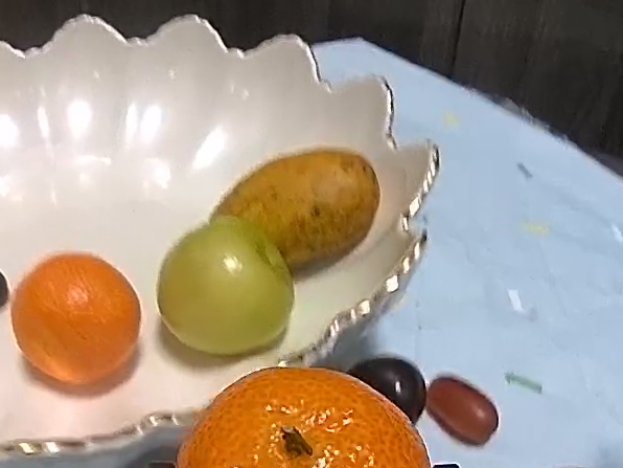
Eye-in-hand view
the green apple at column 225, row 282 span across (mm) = 45
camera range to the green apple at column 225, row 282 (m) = 0.20
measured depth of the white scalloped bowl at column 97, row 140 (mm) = 322
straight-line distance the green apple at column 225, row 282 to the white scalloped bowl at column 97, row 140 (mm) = 166
